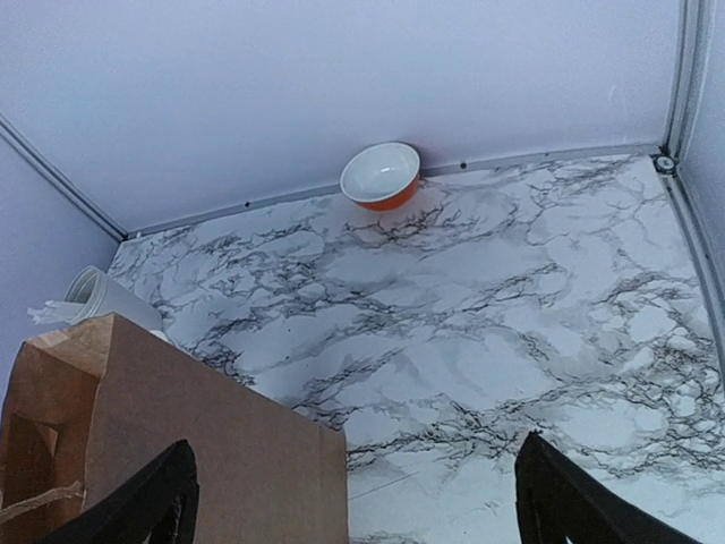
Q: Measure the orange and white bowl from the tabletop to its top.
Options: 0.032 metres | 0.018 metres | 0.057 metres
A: 0.057 metres
